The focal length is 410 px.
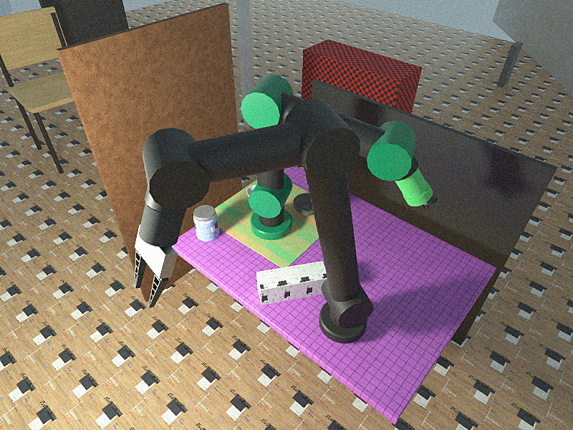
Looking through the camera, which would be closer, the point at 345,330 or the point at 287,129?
the point at 287,129

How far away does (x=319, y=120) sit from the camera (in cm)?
67.1

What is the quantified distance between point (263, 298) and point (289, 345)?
692mm

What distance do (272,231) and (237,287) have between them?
231 millimetres

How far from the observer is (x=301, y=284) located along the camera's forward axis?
1.179 meters

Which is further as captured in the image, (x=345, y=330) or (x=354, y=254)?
(x=345, y=330)

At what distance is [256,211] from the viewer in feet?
4.389

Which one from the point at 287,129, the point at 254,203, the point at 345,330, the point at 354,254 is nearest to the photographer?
the point at 287,129

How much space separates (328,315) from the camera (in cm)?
113.5

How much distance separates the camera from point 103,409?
157.6 centimetres

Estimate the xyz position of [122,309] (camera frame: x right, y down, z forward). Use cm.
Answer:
(-75.8, 43.8, 191.2)

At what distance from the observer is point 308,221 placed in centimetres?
146.7

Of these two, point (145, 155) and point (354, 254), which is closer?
point (145, 155)

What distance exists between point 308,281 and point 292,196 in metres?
0.469

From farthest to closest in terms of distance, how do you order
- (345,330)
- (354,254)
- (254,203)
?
(254,203) → (345,330) → (354,254)

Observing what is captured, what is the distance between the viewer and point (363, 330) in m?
1.107

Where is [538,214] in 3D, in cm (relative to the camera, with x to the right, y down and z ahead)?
(148.4, -0.2, 244.5)

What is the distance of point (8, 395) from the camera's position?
1.612 m

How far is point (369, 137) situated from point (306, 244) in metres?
0.467

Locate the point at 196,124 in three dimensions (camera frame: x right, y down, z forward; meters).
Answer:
(-0.365, -0.368, 1.683)

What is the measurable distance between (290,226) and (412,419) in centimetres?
88.0

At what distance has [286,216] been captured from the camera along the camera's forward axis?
1431mm

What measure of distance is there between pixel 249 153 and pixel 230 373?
1264 mm
